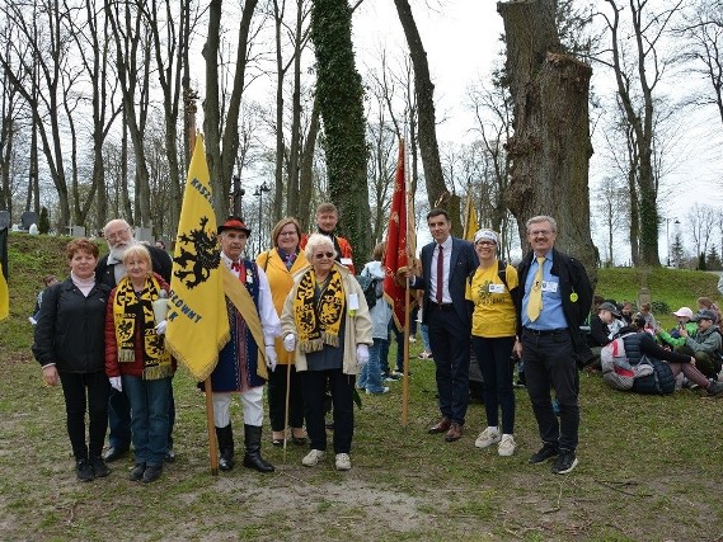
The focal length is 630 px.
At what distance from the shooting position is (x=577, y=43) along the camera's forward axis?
1874 centimetres

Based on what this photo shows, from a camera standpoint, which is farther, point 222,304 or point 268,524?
point 222,304

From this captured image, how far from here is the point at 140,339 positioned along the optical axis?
4617 mm

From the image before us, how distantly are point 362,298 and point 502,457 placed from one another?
1.76m

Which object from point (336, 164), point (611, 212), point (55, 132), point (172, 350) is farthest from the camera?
point (611, 212)

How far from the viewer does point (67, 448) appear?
5536 mm

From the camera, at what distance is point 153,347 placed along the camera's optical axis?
464 centimetres

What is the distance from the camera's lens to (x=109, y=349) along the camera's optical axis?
15.2 ft

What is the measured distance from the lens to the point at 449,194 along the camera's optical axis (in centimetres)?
1224

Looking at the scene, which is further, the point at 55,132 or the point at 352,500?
the point at 55,132

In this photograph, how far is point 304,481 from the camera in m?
4.63

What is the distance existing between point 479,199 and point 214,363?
3587 cm

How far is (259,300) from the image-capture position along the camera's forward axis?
16.4 ft

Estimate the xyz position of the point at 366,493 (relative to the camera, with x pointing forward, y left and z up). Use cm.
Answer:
(439, -4, -155)

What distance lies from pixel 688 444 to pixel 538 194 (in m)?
3.46

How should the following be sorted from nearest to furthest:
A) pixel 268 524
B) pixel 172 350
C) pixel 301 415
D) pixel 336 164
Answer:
pixel 268 524
pixel 172 350
pixel 301 415
pixel 336 164

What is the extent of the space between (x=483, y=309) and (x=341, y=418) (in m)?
1.53

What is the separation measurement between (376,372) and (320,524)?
12.9 feet

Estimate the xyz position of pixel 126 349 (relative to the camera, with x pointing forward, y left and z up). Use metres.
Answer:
(4.59, 1.71, -0.57)

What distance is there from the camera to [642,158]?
26.6 meters

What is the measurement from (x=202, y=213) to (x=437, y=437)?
9.61ft

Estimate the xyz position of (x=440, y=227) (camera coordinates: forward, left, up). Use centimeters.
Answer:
(577, -72, 40)

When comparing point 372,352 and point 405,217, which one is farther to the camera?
point 372,352
